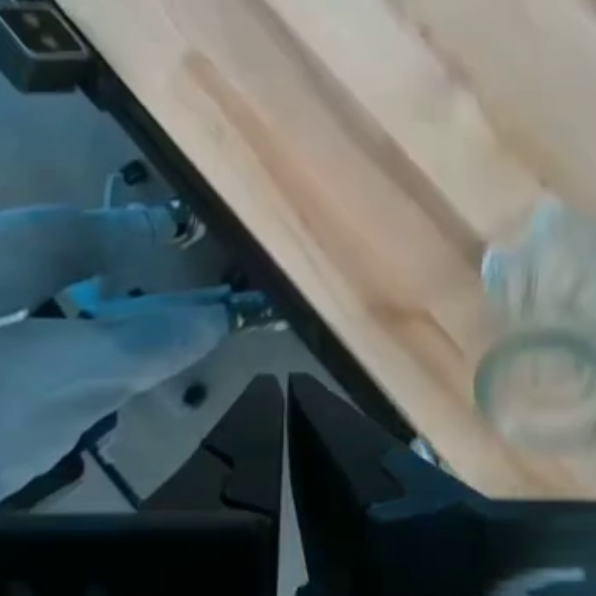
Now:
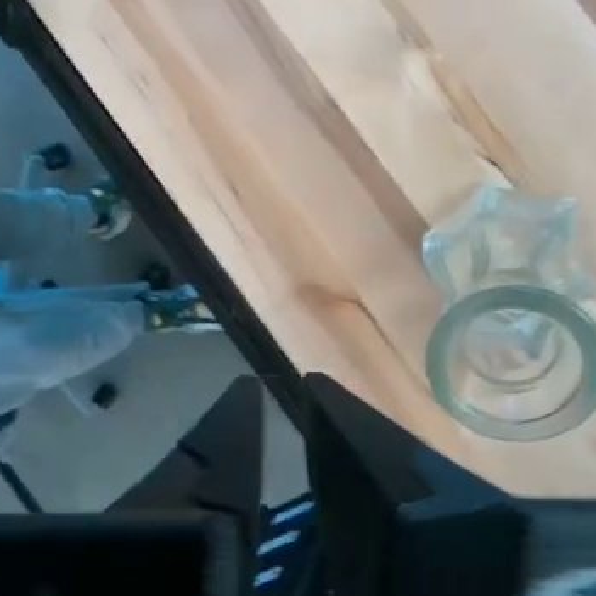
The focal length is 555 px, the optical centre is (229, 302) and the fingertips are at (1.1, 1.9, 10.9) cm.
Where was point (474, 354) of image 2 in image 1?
[520, 378]
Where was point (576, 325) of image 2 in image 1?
out of view
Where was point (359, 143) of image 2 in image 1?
[417, 176]
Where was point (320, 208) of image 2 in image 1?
[385, 234]
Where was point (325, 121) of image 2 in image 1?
[385, 159]
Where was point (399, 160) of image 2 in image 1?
[457, 189]
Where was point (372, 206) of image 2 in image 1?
[434, 231]
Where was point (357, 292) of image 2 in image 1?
[425, 309]
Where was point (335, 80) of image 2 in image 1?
[393, 123]
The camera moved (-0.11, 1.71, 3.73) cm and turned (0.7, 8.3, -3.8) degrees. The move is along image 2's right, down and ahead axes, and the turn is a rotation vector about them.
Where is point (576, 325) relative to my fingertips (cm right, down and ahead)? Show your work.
Match in image 1: out of view, so can't triangulate
Estimated depth ≈ 11.6 cm
Right of the camera = (x − centre x) × depth ÷ focal length = (576 − 229) × 11.6 ÷ 555 = 7.3 cm
Down from the camera = (y − centre y) × depth ÷ focal length = (325 − 302) × 11.6 ÷ 555 = 0.5 cm
Offset = (right, down, depth) − fingertips = (7.3, 0.5, 11.6) − (1.1, 1.9, 10.9) = (6.2, -1.4, 0.7) cm
Between the fingers? no
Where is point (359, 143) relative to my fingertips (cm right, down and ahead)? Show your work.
Match in image 1: (417, 176)
Lens distortion: small
Corrected for the turn = (417, 176) rotated by (-0.7, -8.3, 3.8) degrees = (338, 197)
Disparity in y = 197 − 143 = 54 px
Pixels from centre = 197 − 302 = -105 px
Depth = (focal length × move down − pixels from centre × move ahead) ÷ disparity = (555 × 1.71 − (-105) × 3.73) ÷ 54 = (949.05 − (-391.65)) ÷ 54 = 1340.7 ÷ 54 = 24.8 cm
Right of the camera = (x − centre x) × depth ÷ focal length = (359 − 229) × 24.8 ÷ 555 = 5.8 cm
Down from the camera = (y − centre y) × depth ÷ focal length = (143 − 302) × 24.8 ÷ 555 = -7.1 cm
Offset = (right, down, depth) − fingertips = (5.8, -7.1, 24.8) − (1.1, 1.9, 10.9) = (4.7, -9.0, 13.9) cm
Between the fingers? no
